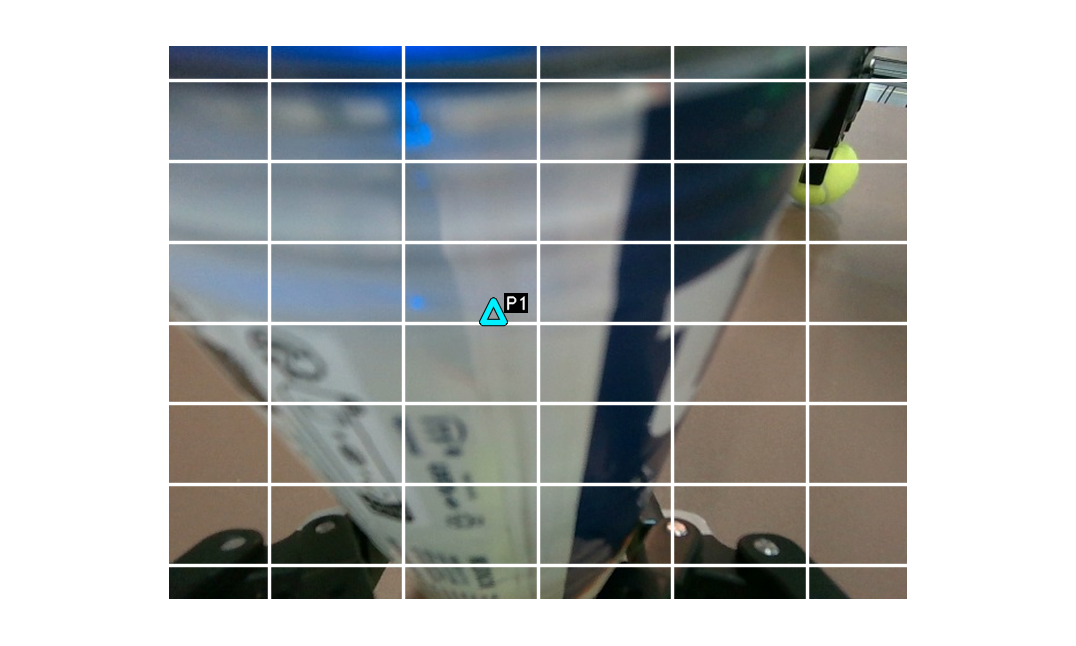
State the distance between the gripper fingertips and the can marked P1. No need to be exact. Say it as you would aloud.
thirteen centimetres
